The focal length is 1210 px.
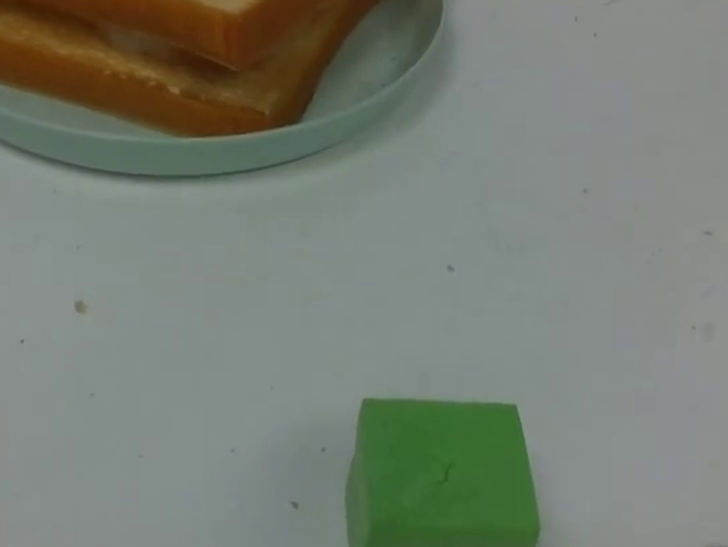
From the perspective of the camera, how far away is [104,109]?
1.204 ft

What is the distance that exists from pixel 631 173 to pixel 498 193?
0.151ft

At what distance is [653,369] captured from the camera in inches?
12.78

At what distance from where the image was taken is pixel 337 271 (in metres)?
0.336

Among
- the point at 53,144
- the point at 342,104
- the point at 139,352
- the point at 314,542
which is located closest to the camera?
the point at 314,542

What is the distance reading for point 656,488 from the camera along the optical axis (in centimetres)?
29.5

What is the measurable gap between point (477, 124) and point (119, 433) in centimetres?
16.9

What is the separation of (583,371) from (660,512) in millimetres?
45

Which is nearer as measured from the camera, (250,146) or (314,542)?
(314,542)

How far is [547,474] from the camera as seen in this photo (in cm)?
29.4

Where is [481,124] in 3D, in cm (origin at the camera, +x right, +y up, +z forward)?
(3.7, 4.8, 39.6)

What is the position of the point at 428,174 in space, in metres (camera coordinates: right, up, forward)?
(0.020, 0.030, 0.373)

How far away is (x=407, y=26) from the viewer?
423 millimetres

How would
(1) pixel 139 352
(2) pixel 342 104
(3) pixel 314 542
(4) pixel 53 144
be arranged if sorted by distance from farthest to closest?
(2) pixel 342 104 > (4) pixel 53 144 > (1) pixel 139 352 > (3) pixel 314 542

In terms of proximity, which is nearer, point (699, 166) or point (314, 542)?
point (314, 542)

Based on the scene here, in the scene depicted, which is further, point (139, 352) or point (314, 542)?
point (139, 352)

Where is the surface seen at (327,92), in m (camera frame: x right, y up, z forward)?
(-0.012, 0.058, 0.392)

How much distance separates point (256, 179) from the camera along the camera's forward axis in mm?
360

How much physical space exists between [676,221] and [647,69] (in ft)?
0.269

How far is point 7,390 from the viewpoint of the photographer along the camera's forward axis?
28.9cm

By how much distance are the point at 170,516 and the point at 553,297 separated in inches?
5.06

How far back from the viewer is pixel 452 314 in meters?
0.330

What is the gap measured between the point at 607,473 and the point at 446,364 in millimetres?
49
